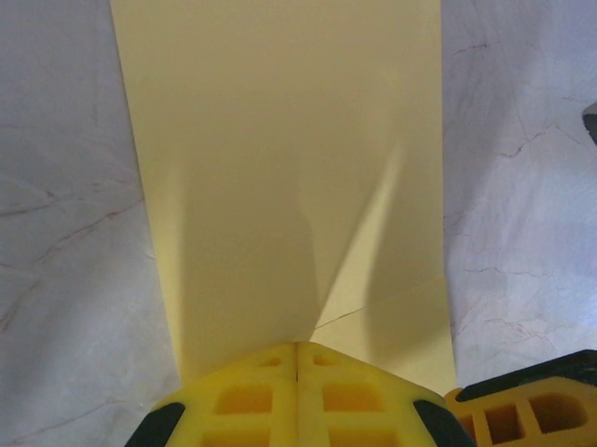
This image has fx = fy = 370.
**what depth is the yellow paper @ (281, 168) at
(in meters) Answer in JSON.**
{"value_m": 0.088}

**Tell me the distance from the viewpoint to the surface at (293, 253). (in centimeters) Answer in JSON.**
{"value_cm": 9.2}

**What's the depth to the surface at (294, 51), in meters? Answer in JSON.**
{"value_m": 0.088}

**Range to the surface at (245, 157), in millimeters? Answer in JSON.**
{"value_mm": 82}

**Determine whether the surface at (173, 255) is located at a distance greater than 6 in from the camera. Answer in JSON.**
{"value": false}

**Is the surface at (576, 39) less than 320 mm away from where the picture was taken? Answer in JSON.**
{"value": true}

